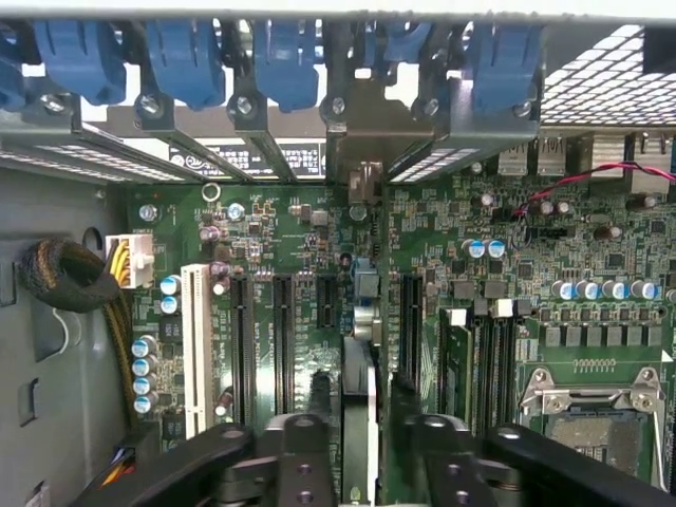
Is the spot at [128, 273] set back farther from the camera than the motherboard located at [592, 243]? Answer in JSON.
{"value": false}

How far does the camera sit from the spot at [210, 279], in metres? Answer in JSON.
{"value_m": 0.20}

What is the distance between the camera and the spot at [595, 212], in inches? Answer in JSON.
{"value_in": 8}

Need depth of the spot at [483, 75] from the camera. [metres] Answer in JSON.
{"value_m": 0.08}

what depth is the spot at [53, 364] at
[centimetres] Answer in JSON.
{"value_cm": 16}

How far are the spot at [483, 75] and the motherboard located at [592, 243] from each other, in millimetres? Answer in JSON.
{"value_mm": 161}

